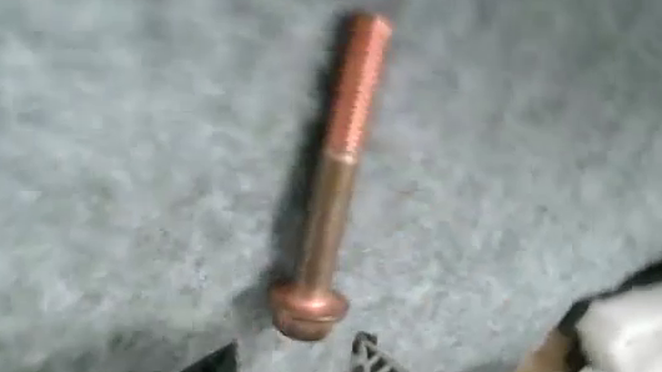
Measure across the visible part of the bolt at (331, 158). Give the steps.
Physical span ≈ 7.4 cm
Endpoints: (302, 340), (355, 14)
Apparent span = √((355 - 302)² + (340 - 14)²) = 330 px
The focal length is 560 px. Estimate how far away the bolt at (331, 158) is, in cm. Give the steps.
Distance from the camera = focal length · physical span / apparent span = 560 · 7.4 / 330 = 12.6 cm
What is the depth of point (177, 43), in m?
0.108
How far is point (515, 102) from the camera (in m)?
0.137
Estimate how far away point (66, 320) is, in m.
0.134
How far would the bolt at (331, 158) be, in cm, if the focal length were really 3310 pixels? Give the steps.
Distance from the camera = focal length · physical span / apparent span = 3310 · 7.4 / 330 = 74.2 cm
